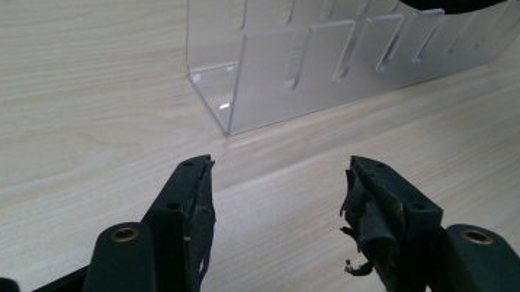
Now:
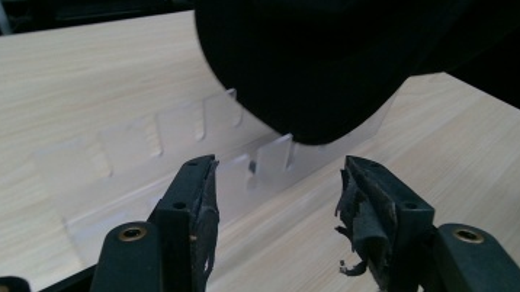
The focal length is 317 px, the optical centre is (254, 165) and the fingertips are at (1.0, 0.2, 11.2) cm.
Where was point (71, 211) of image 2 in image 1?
[196, 62]
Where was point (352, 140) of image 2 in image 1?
[462, 62]
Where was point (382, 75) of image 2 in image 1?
out of view
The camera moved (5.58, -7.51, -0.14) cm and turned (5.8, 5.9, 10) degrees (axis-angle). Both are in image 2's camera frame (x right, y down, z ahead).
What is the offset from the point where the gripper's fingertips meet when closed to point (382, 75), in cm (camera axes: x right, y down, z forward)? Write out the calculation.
Same point in image 1: out of view, so can't triangulate
Depth by eye ≈ 16.1 cm
Right of the camera = (x - centre x) · depth / focal length = (382 - 254) · 16.1 / 317 = 6.5 cm
Down from the camera = (y - centre y) · depth / focal length = (75 - 165) · 16.1 / 317 = -4.6 cm
Offset = (right, down, depth) - fingertips = (6.5, -4.6, 16.1) - (1.0, 0.2, 11.2) = (5.5, -4.8, 4.9) cm
Between the fingers? no
